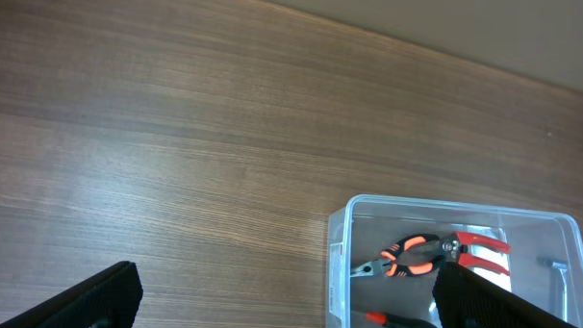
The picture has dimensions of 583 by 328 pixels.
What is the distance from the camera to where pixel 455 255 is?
0.436m

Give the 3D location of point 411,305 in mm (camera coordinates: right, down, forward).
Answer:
(164, 193, 423)

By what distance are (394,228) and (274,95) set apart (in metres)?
0.261

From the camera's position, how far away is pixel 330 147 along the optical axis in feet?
1.510

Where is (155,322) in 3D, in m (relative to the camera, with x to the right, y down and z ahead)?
(-0.158, 0.184, 0.358)

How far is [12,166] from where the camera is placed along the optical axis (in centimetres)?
37.1

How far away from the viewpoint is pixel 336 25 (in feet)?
1.705

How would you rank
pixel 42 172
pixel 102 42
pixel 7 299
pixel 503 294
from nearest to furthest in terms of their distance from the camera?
pixel 503 294, pixel 7 299, pixel 42 172, pixel 102 42

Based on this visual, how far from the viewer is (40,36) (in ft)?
1.378

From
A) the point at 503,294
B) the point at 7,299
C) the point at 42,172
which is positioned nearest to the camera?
the point at 503,294

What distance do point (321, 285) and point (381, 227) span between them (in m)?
0.118

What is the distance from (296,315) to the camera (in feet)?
1.283

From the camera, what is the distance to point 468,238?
0.448m

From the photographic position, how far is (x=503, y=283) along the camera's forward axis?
0.458 metres

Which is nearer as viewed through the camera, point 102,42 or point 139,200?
point 139,200

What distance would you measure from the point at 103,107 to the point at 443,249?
0.503m

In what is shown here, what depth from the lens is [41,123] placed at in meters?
0.390

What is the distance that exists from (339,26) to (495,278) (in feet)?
1.514

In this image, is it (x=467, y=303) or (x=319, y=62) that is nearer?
(x=467, y=303)

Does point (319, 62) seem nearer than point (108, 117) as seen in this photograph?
No

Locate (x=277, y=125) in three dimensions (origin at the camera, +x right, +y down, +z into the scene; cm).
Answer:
(-2.0, -5.6, 45.3)

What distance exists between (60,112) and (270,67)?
28.9 cm

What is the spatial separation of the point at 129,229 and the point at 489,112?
587 millimetres
